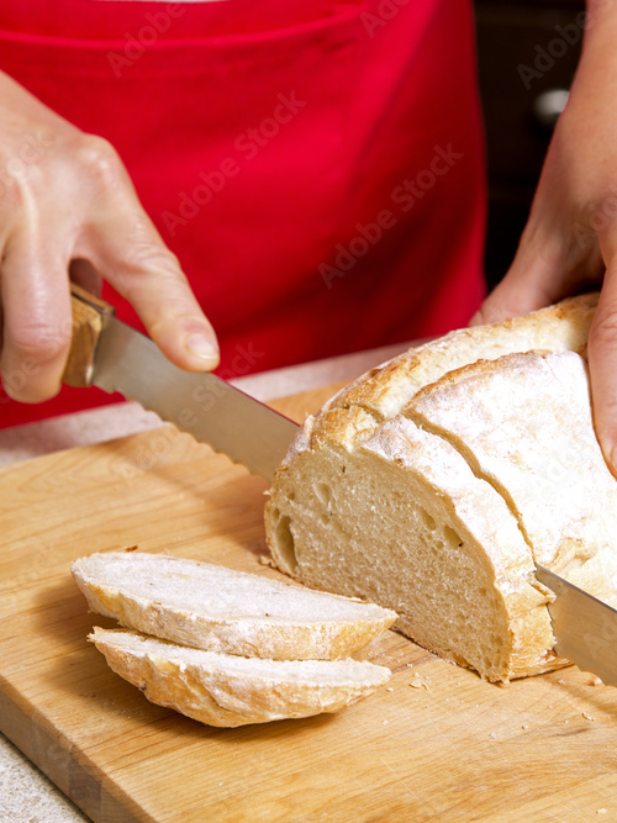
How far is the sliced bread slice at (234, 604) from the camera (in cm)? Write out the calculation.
Edges: (72, 572), (372, 641)
Actual span ≈ 7.8 cm
Span in pixels = sqrt((372 - 72)^2 + (641 - 572)^2) = 308 px
Focal length ≈ 3180 px
Distance from the camera = focal length * actual span / span in pixels = 3180 * 7.8 / 308 = 80.5 cm
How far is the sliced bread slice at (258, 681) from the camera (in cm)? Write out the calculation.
Edges: (89, 639), (388, 679)
Actual span ≈ 7.5 cm
Span in pixels = sqrt((388 - 89)^2 + (679 - 639)^2) = 302 px
Distance from the camera = focal length * actual span / span in pixels = 3180 * 7.5 / 302 = 79.0 cm
